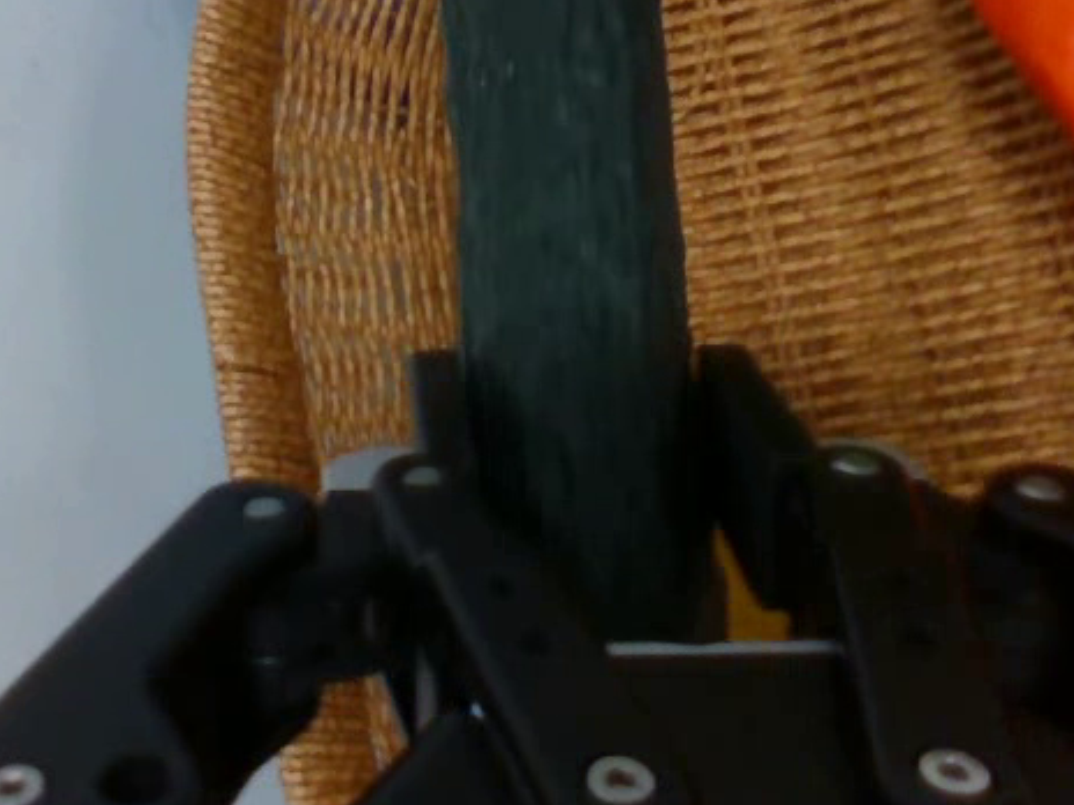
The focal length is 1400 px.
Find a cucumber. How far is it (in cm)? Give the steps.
Position in the image: (552, 133)
Edges: (460, 184), (672, 165)
Apparent span = √((672 - 460)² + (184 - 165)²) = 213 px
Real span ≈ 2.7 cm
Depth = focal length · real span / apparent span = 1400 · 2.7 / 213 = 17.7 cm
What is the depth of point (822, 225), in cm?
30.5
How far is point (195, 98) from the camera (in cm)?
31.5
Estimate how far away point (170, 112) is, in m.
0.439
